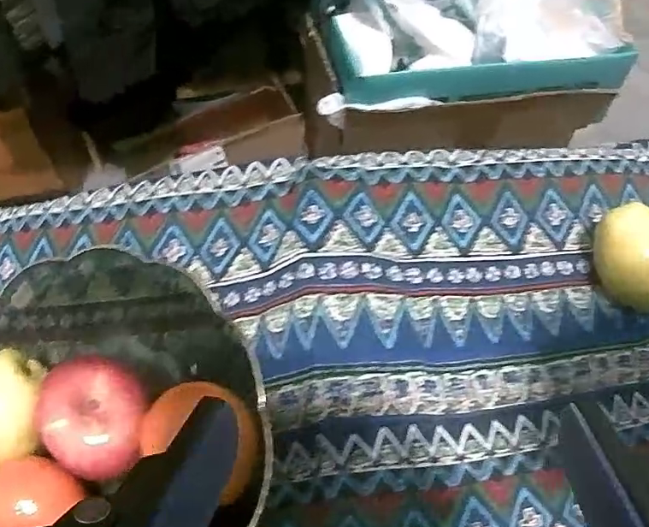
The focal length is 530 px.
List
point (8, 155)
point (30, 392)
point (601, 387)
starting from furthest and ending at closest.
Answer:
point (8, 155) > point (601, 387) > point (30, 392)

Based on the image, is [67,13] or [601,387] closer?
[601,387]

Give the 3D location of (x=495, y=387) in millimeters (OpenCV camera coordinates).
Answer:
(103, 77, 302)

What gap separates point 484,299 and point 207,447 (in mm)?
270

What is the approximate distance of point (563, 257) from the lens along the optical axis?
13.83 inches

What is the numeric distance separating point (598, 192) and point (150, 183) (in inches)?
13.48

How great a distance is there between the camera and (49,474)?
0.245m

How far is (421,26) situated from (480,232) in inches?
11.30

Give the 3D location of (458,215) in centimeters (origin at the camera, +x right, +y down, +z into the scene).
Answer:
(9.5, -3.4, 36.2)

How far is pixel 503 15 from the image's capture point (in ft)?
1.698

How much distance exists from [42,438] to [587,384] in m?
0.332

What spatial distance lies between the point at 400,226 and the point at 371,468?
0.543ft

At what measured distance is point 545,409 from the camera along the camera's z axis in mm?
295

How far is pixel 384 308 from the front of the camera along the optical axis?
0.317 meters

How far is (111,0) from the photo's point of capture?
451mm

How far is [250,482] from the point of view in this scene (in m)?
0.239

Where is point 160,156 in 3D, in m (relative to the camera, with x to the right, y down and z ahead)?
(-0.251, -0.160, 0.757)

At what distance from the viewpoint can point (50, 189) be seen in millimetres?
825

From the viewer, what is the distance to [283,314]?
0.320 m

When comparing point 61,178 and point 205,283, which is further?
point 61,178

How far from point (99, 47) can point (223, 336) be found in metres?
0.375

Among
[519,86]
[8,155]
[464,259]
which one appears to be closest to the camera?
[464,259]

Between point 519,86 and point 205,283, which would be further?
point 519,86
